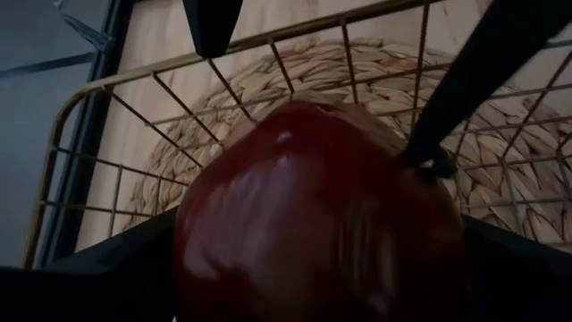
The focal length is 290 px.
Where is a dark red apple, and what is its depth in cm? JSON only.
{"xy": [312, 223], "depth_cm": 6.0}
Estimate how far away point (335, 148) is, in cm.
6.5
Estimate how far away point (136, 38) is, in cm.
35.3
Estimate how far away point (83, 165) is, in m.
0.310
